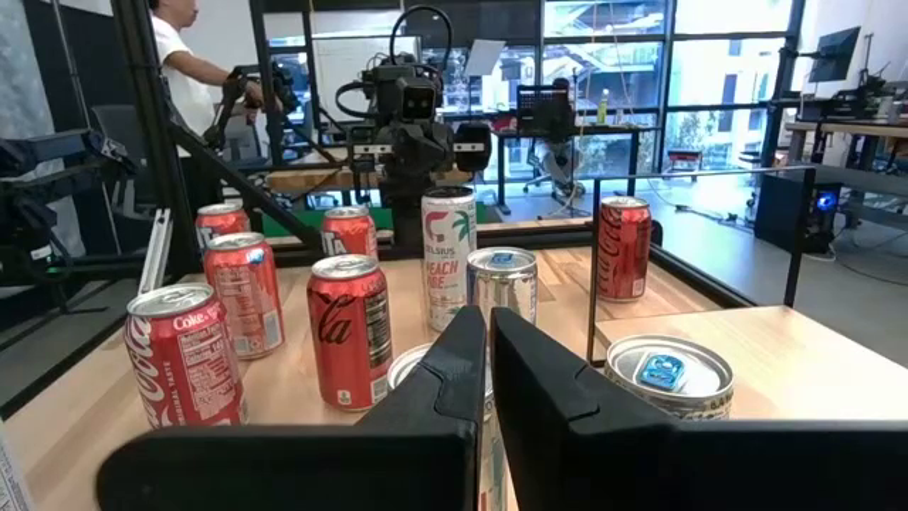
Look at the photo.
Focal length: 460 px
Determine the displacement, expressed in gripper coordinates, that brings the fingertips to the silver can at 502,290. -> The fingertips will meet the silver can at 502,290 after a gripper-frame move of 24 mm to the right, 80 mm down and 196 mm forward.
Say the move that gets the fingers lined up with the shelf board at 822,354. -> Roughly 284 mm to the right and 146 mm down.
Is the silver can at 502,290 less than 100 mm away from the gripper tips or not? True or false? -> False
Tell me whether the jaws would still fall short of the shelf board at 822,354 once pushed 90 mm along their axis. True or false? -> True
